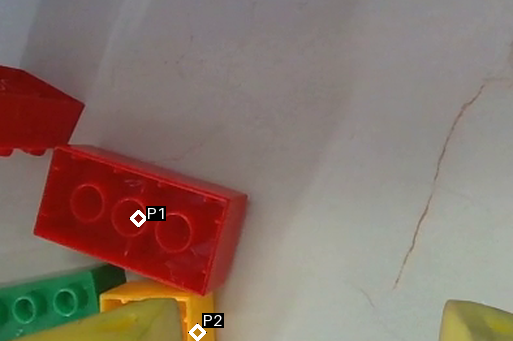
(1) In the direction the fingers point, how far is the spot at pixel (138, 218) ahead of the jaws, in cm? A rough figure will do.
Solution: About 7 cm
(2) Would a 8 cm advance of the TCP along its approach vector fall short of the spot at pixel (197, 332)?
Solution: No
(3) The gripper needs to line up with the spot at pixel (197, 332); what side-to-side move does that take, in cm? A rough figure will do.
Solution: 4 cm to the left
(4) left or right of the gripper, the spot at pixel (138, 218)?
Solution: Left
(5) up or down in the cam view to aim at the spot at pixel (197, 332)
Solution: Down
